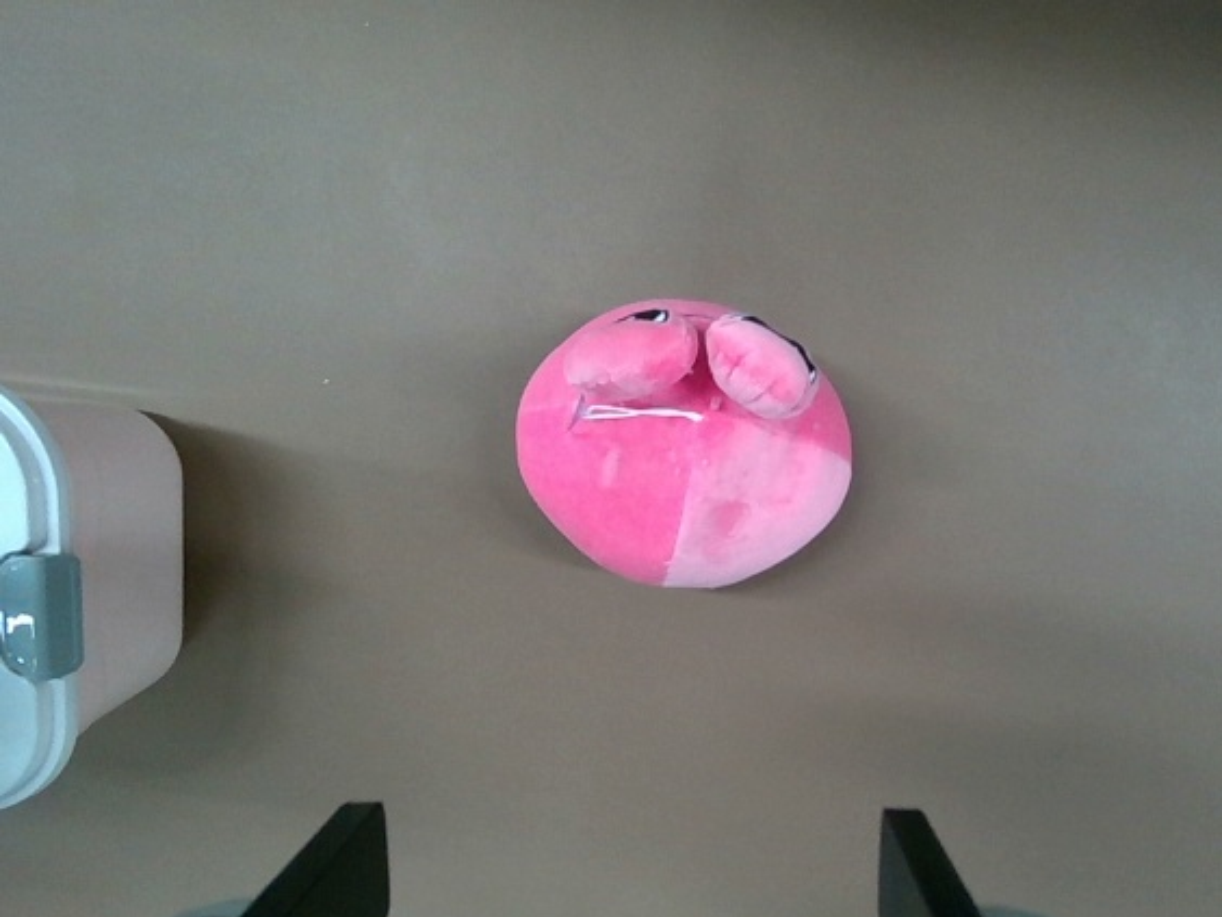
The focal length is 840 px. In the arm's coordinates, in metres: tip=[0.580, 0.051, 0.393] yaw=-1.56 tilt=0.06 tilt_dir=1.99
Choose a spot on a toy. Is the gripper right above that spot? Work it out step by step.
Toy: at (685, 443)
Spot straight below the gripper: (702, 563)
Error right in the picture ≈ -0.006 m
Error up in the picture ≈ 0.064 m
Picture right, in the arm's axes = (cos(yaw), sin(yaw)) = (cos(-1.56), sin(-1.56)) = (0.011, -1.000)
Picture up, in the arm's axes = (-sin(yaw), cos(yaw)) = (1.000, 0.011)
Move = error right × picture right + error up × picture up = -0.006 × (0.011, -1.000) + 0.064 × (1.000, 0.011) = (0.064, 0.007) m
Target = tip + move = (0.580, 0.051) + (0.064, 0.007) = (0.644, 0.058) m
Distance to move = √(0.064² + 0.007²) = 0.064 m
Lined up (within 0.02 m)? 0.064 ≥ 0.02, so no
